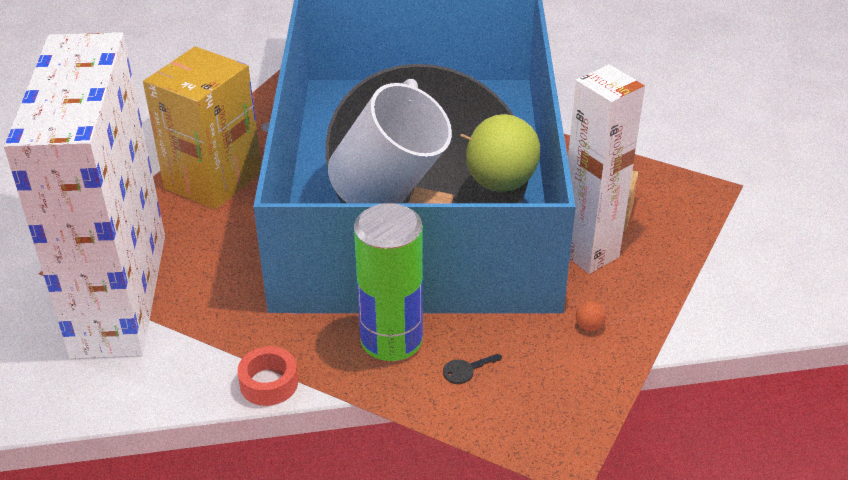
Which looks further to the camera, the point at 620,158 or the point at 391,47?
the point at 391,47

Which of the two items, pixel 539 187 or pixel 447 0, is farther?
pixel 447 0

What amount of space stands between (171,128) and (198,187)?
2.57 inches

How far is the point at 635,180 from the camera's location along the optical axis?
103.7 cm

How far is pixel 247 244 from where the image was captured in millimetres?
1032

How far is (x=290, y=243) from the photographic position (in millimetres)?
909

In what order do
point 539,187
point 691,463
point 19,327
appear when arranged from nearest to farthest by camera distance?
1. point 19,327
2. point 539,187
3. point 691,463

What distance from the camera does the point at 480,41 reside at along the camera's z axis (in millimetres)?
1211

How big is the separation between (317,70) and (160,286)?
1.183 feet

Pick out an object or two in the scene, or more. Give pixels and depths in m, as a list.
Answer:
- key (465, 368): 0.907 m

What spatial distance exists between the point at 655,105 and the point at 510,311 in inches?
14.71

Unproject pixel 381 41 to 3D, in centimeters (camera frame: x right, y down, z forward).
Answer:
(-4.7, -22.0, 121.2)

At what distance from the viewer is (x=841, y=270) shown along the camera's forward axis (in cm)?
100.3

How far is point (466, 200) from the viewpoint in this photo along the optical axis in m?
1.055

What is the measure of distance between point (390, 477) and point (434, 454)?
84mm

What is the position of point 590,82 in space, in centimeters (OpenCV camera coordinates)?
(13.6, -12.9, 89.6)

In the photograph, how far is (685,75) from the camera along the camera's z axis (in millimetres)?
1255

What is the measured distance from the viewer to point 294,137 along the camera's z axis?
3.649 feet
